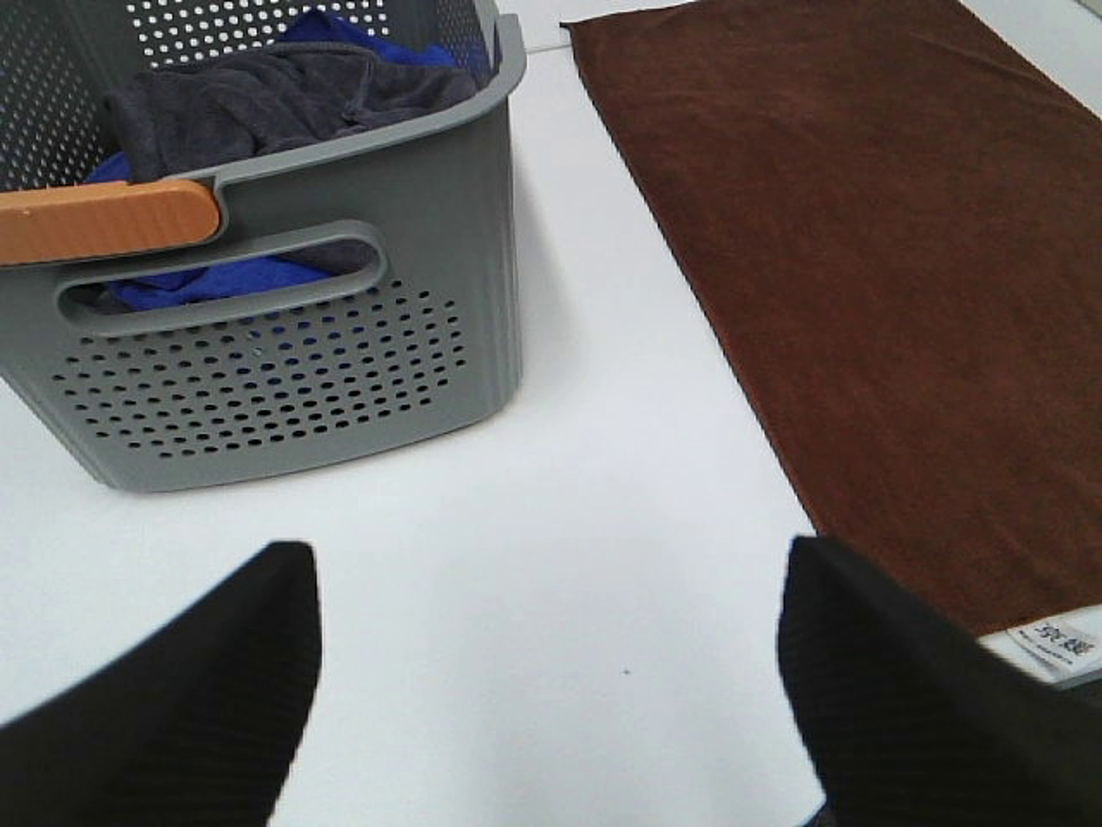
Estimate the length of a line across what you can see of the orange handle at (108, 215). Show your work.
Physical size ≈ 2.5 cm
Edges: (105, 184), (112, 256)
Apparent size = sqrt((112 - 105)^2 + (256 - 184)^2) = 72 px
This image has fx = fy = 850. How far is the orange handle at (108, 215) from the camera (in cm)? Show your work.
Distance from the camera = focal length * physical size / apparent size = 850 * 2.5 / 72 = 29.5 cm
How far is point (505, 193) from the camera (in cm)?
35.1
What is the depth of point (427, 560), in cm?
40.2
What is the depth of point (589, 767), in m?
0.338
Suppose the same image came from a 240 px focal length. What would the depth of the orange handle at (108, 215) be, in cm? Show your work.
Distance from the camera = focal length * physical size / apparent size = 240 * 2.5 / 72 = 8.3 cm
